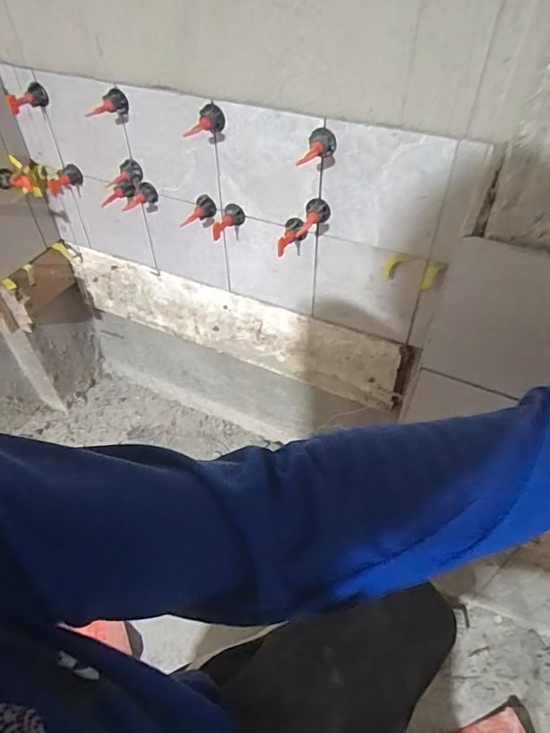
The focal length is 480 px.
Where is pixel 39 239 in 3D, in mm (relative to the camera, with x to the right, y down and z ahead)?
(-420, -226, 855)

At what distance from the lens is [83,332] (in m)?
1.08

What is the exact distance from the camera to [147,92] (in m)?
0.63

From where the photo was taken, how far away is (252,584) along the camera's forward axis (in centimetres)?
26.5

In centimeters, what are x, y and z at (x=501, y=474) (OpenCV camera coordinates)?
(12.5, 6.0, 26.6)

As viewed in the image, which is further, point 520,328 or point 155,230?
point 155,230

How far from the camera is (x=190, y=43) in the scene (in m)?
0.60

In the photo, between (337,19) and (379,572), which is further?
(337,19)

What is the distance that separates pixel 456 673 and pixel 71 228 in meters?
0.99

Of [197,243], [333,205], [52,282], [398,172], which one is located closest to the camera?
[398,172]

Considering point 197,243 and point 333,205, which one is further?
point 197,243

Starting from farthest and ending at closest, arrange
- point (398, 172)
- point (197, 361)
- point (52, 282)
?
1. point (197, 361)
2. point (52, 282)
3. point (398, 172)

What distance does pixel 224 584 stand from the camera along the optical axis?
0.26 meters

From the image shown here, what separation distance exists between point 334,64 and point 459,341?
13.17 inches

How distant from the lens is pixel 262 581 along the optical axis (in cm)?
26.4

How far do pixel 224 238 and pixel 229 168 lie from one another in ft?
0.36

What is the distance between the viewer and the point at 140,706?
0.29 m

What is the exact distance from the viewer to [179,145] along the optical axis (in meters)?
0.66

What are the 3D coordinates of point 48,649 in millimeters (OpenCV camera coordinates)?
(-103, 128, 218)

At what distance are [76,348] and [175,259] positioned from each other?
0.41m

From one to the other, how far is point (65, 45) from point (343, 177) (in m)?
0.44

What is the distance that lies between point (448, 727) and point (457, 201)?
74.1 cm

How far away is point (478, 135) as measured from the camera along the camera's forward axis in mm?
502
